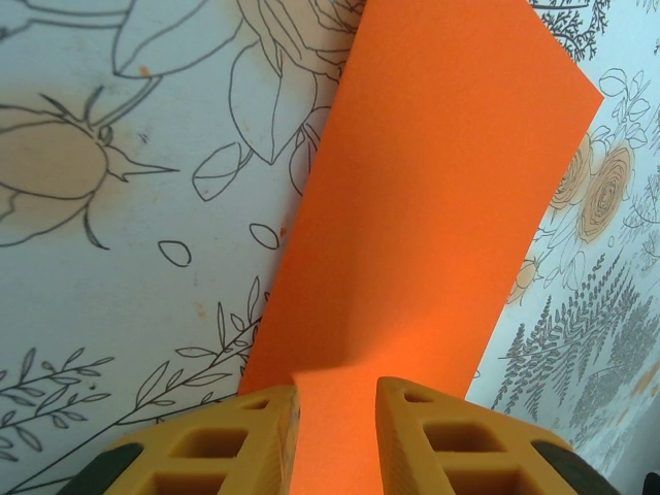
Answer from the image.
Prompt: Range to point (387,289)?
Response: 3.8 in.

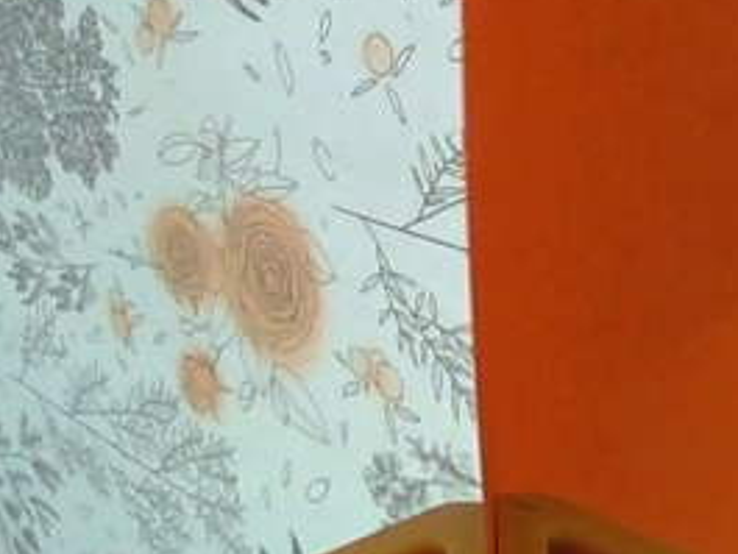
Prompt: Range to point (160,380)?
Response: 13.9 in.

